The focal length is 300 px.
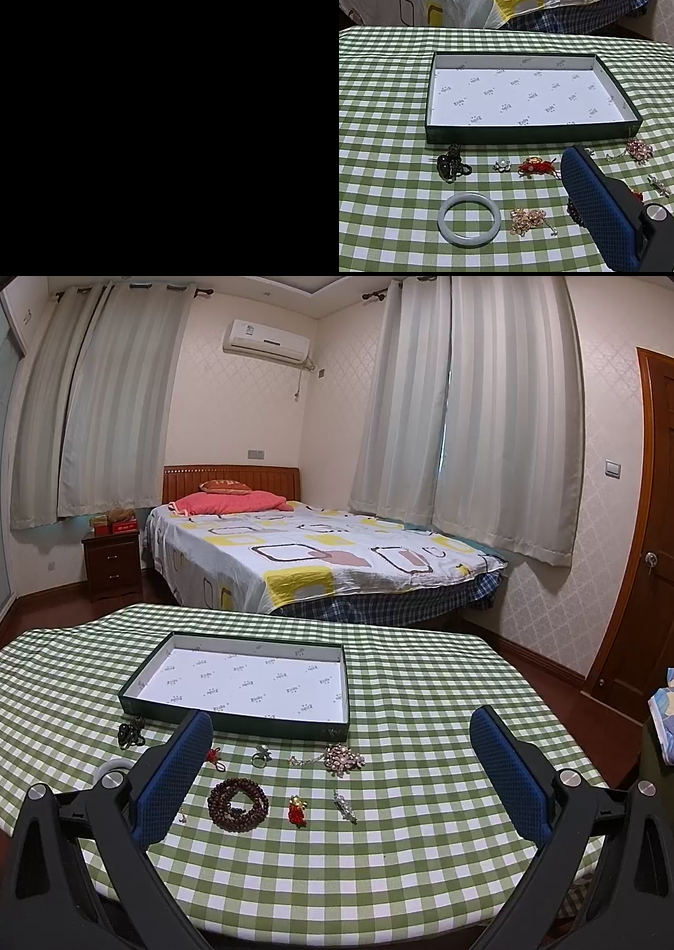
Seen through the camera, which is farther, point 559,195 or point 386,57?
point 386,57

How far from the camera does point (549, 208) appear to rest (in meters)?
0.359

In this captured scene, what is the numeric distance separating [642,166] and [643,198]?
6.2 cm

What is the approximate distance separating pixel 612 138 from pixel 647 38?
173.3cm

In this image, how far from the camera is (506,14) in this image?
0.780 m

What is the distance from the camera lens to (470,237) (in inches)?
12.54

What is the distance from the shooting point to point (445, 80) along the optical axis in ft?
1.722

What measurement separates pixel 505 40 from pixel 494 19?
0.275ft

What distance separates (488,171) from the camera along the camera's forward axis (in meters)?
0.391

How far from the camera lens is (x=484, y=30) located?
0.742 meters

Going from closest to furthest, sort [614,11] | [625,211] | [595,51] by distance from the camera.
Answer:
[625,211] < [595,51] < [614,11]

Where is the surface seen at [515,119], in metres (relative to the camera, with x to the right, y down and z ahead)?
(0.014, -0.024, 0.470)

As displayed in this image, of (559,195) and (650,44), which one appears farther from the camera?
(650,44)

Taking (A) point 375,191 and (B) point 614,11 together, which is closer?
(A) point 375,191

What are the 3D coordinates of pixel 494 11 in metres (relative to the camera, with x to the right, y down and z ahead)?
(-0.024, -0.318, 0.736)

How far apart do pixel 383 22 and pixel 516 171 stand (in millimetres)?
1071

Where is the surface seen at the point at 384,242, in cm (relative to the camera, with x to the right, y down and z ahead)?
(-12.1, 12.0, 29.3)

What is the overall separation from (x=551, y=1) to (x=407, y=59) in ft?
1.813

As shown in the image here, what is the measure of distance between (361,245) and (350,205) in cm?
5.7

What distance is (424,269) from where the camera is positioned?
0.921 feet

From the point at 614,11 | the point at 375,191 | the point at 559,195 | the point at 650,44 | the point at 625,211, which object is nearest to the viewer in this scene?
the point at 625,211

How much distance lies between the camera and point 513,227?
0.335m

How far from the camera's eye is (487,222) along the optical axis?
33.6cm
